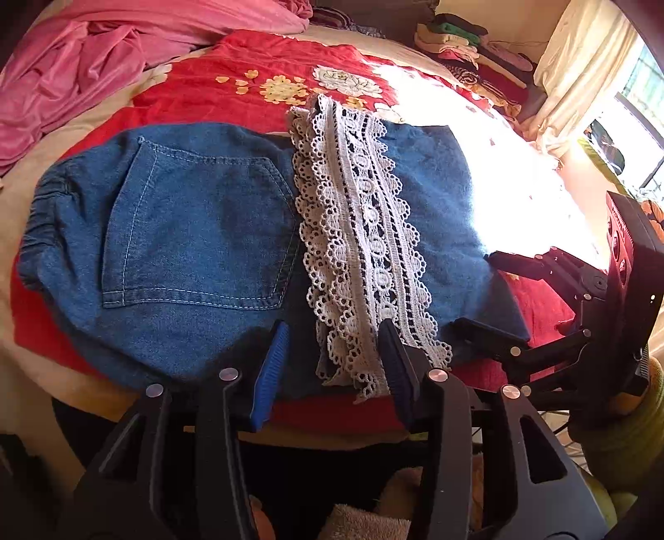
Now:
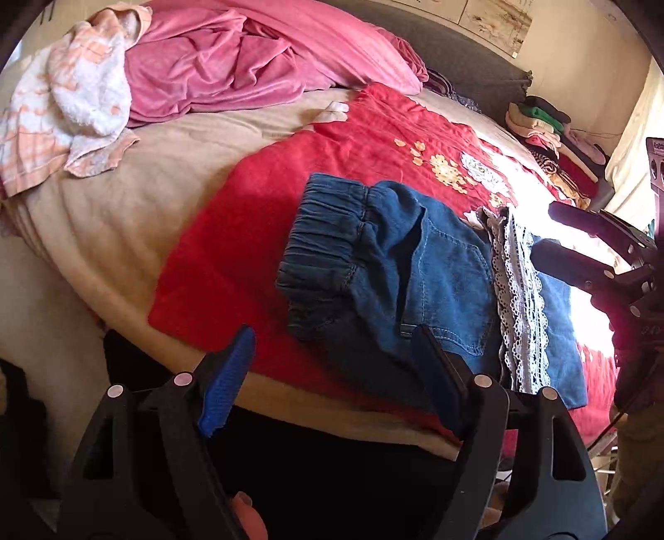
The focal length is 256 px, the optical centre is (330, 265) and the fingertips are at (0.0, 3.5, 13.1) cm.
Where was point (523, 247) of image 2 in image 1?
[353, 138]
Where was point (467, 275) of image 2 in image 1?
[244, 200]
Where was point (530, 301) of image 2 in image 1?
[368, 210]
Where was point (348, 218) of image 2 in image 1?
[50, 200]
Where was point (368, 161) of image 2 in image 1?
[175, 112]
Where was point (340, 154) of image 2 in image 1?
[146, 118]
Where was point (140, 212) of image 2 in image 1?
out of view
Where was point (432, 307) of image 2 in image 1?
[138, 262]
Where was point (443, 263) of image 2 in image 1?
[207, 196]
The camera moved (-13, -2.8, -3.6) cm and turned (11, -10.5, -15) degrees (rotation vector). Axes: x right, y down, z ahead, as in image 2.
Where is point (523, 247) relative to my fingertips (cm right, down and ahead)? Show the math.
Match in image 1: (353, 138)
Lens distortion: too large to triangulate
Depth by eye ≈ 20.6 cm
Right of the camera ≈ 19.6 cm
Down from the camera ≈ -1.8 cm
From the fingertips = (right, down, depth) - fingertips = (19.6, -1.8, 20.6) - (0.0, 3.5, 13.1) = (19.6, -5.3, 7.5) cm
Between the fingers? no
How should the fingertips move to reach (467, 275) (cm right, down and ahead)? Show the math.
Match in image 1: (244, 200)
Lens distortion: too large to triangulate
Depth by eye ≈ 19.5 cm
Right of the camera ≈ 11.5 cm
Down from the camera ≈ 0.9 cm
From the fingertips = (right, down, depth) - fingertips = (11.5, 0.9, 19.5) - (0.0, 3.5, 13.1) = (11.5, -2.6, 6.4) cm
Between the fingers? no
